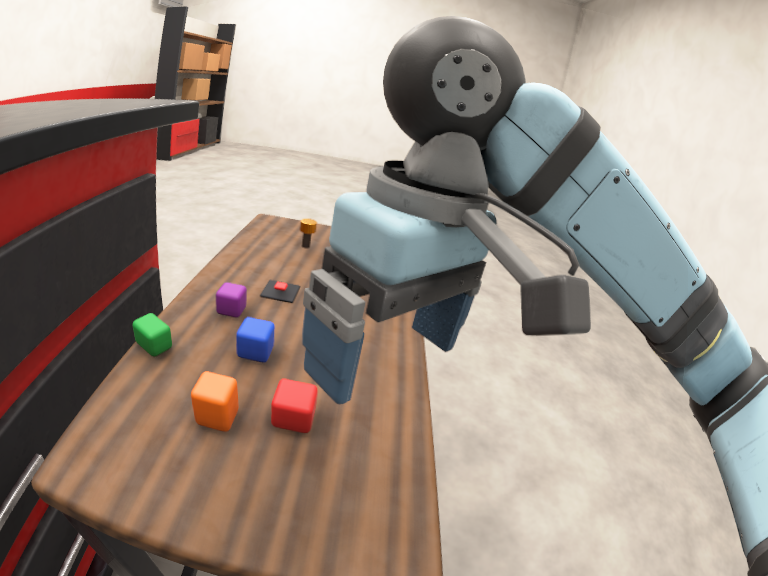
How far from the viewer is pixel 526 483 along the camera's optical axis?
1.447 metres

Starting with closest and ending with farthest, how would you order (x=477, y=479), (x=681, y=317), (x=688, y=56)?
(x=681, y=317), (x=477, y=479), (x=688, y=56)

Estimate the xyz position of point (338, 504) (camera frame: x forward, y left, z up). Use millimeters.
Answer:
(395, 52, -249)

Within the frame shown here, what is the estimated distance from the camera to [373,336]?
2.318ft

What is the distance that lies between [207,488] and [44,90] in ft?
19.017

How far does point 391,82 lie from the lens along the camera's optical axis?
0.560 ft

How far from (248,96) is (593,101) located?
602.4 cm

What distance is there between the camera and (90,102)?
0.827 metres

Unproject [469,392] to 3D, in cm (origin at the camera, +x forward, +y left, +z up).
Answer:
(193.2, -44.5, -54.4)

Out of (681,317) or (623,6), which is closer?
(681,317)

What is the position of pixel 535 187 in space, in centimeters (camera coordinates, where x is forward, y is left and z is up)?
(17.8, -7.5, 5.0)

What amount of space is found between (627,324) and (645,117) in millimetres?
2676

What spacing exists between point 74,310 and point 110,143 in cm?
39.9

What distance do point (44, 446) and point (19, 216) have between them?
0.490m

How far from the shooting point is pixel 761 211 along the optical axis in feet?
6.607

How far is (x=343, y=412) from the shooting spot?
1.731 feet

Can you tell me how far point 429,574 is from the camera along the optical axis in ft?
1.091

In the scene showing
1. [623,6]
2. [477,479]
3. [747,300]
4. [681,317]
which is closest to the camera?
[681,317]

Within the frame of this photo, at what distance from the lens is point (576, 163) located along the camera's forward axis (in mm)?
171

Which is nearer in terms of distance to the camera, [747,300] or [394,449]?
[394,449]

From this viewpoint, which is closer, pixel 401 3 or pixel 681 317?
pixel 681 317

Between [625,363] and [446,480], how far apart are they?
6.196 feet

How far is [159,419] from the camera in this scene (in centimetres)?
43.2
